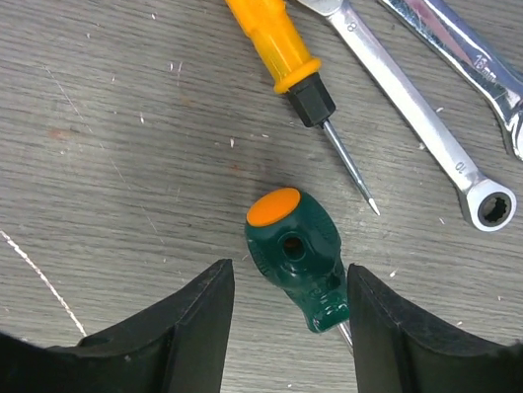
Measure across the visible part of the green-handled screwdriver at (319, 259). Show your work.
Physical size: about 2.7 cm
Endpoints: (284, 290), (340, 241)
Size in the image = sqrt((340 - 284)^2 + (290 - 241)^2) = 74 px
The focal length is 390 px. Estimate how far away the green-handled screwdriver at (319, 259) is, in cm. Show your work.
Distance = focal length * physical size / size in the image = 390 * 2.7 / 74 = 14.2 cm
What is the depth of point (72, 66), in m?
0.14
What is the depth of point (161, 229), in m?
0.16
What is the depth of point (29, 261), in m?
0.16
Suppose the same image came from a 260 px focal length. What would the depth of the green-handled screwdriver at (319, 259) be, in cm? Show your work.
Distance = focal length * physical size / size in the image = 260 * 2.7 / 74 = 9.5 cm
